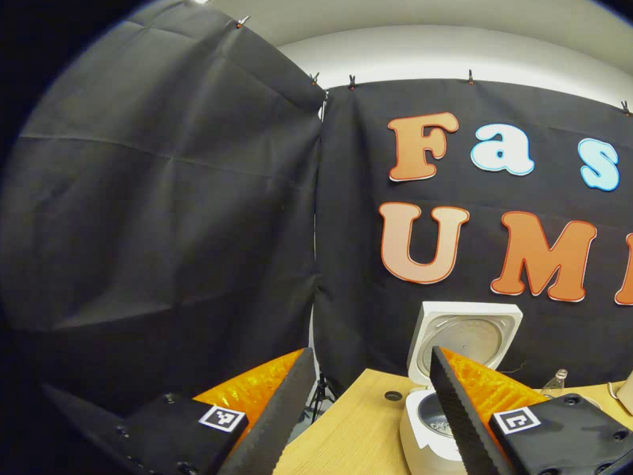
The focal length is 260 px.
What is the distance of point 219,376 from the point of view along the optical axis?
670 mm

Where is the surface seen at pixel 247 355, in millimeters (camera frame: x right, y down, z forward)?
(-260, 447, 776)

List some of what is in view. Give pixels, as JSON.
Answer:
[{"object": "white rice cooker", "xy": [425, 444]}]

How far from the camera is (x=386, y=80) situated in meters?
0.964

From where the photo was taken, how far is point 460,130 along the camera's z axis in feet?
2.522

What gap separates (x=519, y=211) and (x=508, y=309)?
45.7 cm

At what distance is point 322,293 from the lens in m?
1.095

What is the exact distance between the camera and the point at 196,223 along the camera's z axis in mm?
646

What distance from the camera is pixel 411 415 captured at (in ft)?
1.273

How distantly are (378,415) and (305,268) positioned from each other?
70.8 centimetres

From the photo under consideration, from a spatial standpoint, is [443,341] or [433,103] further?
[433,103]

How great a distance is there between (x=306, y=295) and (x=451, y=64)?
1414 millimetres

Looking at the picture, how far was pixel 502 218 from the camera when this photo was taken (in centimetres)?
65.3

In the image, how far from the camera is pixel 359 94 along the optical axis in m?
1.041

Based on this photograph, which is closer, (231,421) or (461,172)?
(231,421)

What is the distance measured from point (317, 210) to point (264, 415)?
41.56 inches

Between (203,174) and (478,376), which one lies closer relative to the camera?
(478,376)

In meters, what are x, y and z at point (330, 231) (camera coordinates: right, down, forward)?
(0.060, -0.029, 1.084)
